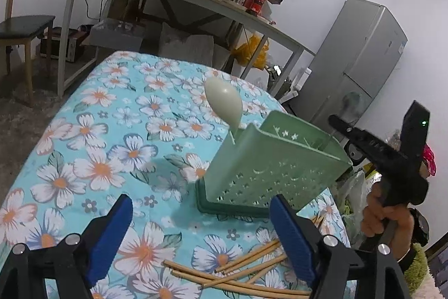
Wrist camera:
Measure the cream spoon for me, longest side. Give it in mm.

57 millimetres

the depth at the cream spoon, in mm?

215 millimetres

